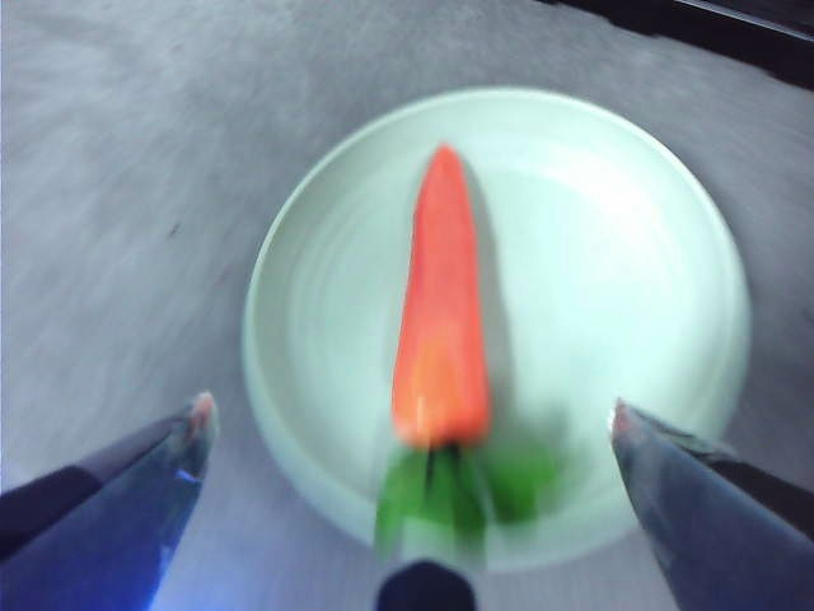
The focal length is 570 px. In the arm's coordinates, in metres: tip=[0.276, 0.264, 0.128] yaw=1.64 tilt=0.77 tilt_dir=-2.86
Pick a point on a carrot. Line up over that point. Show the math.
Carrot: at (443, 320)
Going straight down, the gripper lands at: (458, 456)
Offset right in the image ≈ -0.004 m
Offset up in the image ≈ 0.050 m
Image right, in the arm's axes = (cos(yaw), sin(yaw)) = (cos(1.64), sin(1.64)) = (-0.069, 0.998)
Image up, in the arm's axes = (-sin(yaw), cos(yaw)) = (-0.998, -0.069)
Move = offset right × image right + offset up × image up = -0.004 × (-0.069, 0.998) + 0.050 × (-0.998, -0.069) = (-0.050, -0.007) m
Target = tip + move = (0.276, 0.264) + (-0.050, -0.007) = (0.226, 0.257) m
Length of the move = √((-0.050)² + (-0.007)²) = 0.050 m
Lined up already (within 0.02 m)? 0.050 ≥ 0.02, so no
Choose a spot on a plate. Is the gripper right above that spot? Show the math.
Plate: at (636, 255)
Going straight down, the gripper lands at: (458, 456)
Offset right in the image ≈ 0.075 m
Offset up in the image ≈ 0.083 m
Image right, in the arm's axes = (cos(yaw), sin(yaw)) = (cos(1.64), sin(1.64)) = (-0.069, 0.998)
Image up, in the arm's axes = (-sin(yaw), cos(yaw)) = (-0.998, -0.069)
Move = offset right × image right + offset up × image up = 0.075 × (-0.069, 0.998) + 0.083 × (-0.998, -0.069) = (-0.088, 0.069) m
Target = tip + move = (0.276, 0.264) + (-0.088, 0.069) = (0.188, 0.333) m
Length of the move = √((-0.088)² + 0.069²) = 0.112 m
Lined up (within 0.02 m)? 0.112 ≥ 0.02, so no
